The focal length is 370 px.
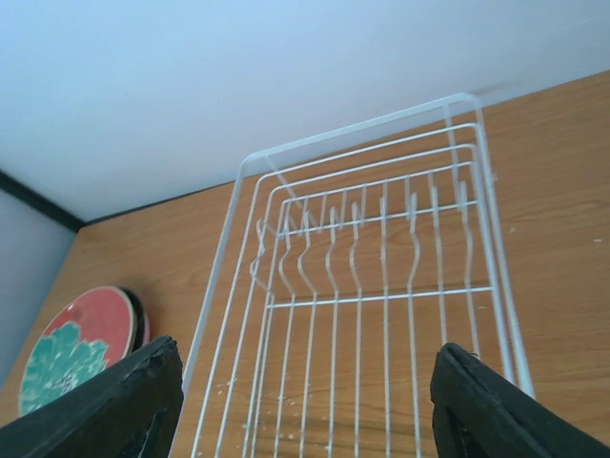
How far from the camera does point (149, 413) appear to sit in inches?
3.05

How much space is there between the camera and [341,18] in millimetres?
450

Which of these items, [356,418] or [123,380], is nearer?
[123,380]

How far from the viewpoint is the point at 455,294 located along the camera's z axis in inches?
16.03

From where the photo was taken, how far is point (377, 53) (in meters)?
0.483

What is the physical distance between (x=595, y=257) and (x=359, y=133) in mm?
356

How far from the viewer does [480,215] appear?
1.391 feet

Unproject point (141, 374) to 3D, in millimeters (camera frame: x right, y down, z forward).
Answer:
(-32, 29, 73)

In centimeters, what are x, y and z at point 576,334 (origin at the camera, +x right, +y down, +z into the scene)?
(24.9, 9.8, 33.8)

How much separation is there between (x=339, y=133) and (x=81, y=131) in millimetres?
461

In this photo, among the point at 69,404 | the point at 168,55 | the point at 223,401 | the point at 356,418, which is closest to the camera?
the point at 69,404

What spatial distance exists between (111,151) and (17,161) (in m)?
0.231

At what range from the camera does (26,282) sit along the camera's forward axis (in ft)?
2.734

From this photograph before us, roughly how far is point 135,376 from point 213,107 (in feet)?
1.871

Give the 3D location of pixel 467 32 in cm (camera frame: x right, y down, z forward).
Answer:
(19.8, -23.6, 44.8)

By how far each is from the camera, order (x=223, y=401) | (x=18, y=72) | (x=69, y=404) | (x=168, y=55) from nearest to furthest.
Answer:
(x=69, y=404)
(x=223, y=401)
(x=168, y=55)
(x=18, y=72)

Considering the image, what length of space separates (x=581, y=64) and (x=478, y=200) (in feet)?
0.754

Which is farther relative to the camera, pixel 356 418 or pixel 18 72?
pixel 18 72

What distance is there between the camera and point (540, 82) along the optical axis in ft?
1.619

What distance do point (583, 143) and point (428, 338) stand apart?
292 mm

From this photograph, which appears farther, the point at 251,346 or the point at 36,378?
the point at 36,378

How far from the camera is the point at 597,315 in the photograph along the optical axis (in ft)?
1.111

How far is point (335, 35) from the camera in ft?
1.538
